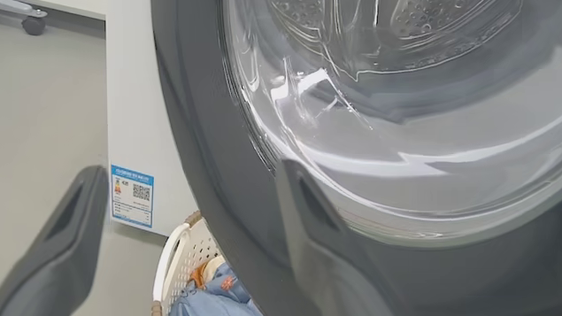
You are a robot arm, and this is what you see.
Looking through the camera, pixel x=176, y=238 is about 19.4 inches away.
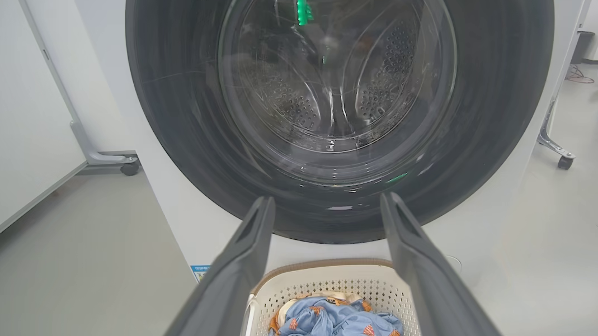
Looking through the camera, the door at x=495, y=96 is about 12.4 inches away.
